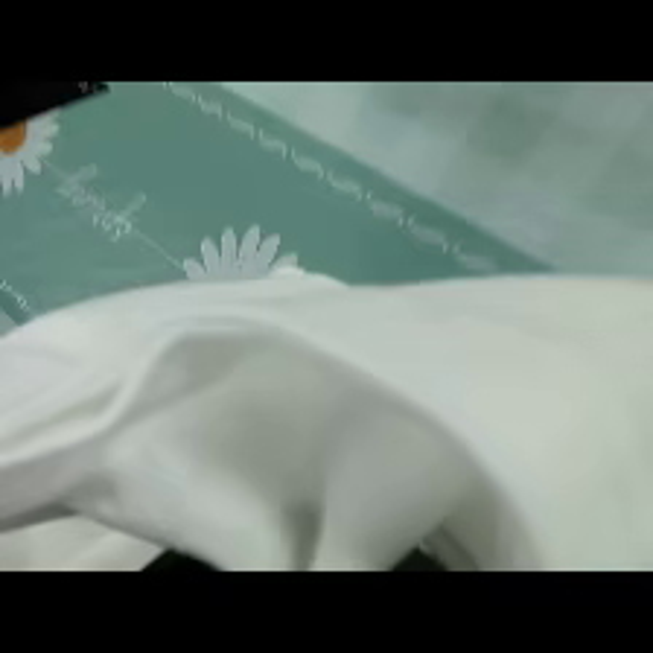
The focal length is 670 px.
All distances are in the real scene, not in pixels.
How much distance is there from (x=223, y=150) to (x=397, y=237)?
0.17m

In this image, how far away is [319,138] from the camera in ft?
1.53

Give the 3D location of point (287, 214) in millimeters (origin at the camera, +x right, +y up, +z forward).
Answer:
(3, 105, 471)

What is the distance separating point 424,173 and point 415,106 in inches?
1.90

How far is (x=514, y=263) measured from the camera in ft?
1.27

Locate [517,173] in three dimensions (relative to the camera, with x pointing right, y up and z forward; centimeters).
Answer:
(13.8, 11.2, 39.5)

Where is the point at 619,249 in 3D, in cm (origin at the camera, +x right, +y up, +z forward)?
(18.0, 6.1, 36.0)

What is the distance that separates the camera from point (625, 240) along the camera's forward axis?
35.9cm

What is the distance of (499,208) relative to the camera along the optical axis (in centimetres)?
39.7

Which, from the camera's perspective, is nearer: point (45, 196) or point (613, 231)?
point (613, 231)

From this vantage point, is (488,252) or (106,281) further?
(106,281)

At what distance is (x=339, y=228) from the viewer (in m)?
0.45

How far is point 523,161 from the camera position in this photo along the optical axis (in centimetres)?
39.5

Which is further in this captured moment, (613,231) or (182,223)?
(182,223)

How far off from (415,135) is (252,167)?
124mm

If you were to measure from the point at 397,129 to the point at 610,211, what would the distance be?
145mm

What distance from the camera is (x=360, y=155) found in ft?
1.48

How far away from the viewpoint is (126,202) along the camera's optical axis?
55.3cm

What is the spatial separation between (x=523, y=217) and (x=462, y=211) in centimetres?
3.7

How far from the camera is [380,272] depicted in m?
0.43

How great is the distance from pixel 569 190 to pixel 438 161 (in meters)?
0.08
